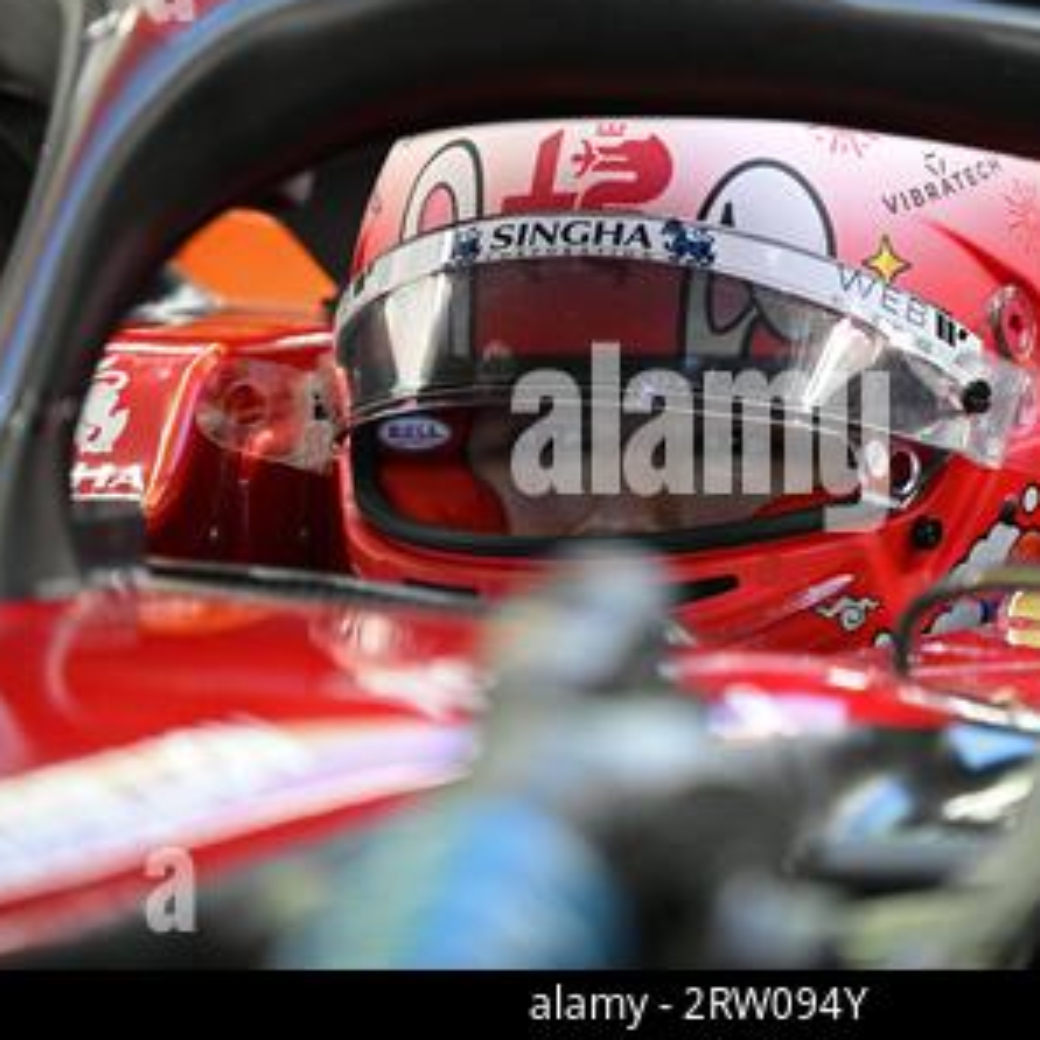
Query: Tell me how far into the scene the racing helmet at column 726, row 365 sits, measured from the camera.
Result: 4.2 ft.
Query: What is the depth value of the helmet sponsor decal at column 688, row 250?
Result: 4.2 ft.
Query: What is the range offset of point column 520, row 309 behind point column 327, row 796?
Result: 1.6 ft.
Query: Distance from camera to point column 162, row 208 minus distance to point column 551, row 663: what is it?
Result: 0.5 ft.
Query: Are the camera and the helmet visor at column 653, row 376 separated by more than 2 ft?
Result: Yes.
